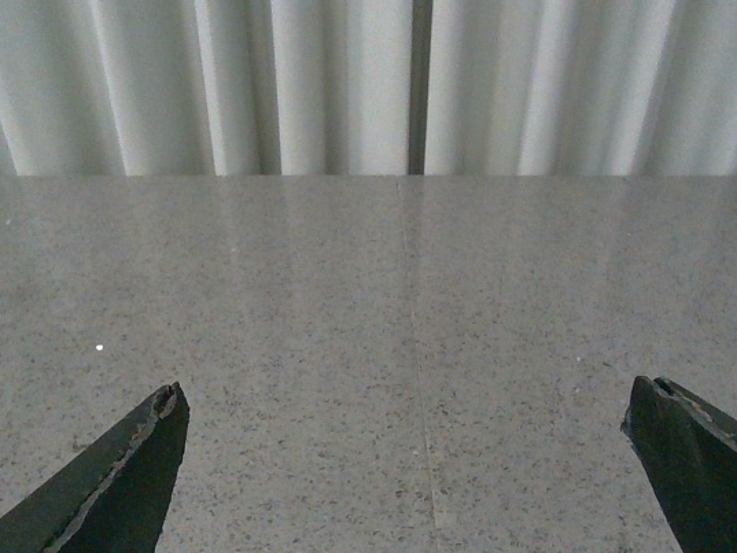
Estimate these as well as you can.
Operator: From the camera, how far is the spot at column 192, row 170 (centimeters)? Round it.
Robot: The estimated depth of the spot at column 192, row 170 from the camera is 70 centimeters.
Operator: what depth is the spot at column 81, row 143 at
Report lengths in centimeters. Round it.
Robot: The spot at column 81, row 143 sits 67 centimeters from the camera.
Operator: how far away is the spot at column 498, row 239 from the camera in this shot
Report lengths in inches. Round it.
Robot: The distance from the camera to the spot at column 498, row 239 is 20 inches.
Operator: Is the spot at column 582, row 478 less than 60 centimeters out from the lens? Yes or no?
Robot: yes
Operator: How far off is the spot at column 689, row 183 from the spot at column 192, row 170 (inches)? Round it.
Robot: Measured point to point, the spot at column 192, row 170 and the spot at column 689, row 183 are 24 inches apart.
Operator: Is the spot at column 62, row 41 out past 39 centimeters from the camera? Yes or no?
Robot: yes
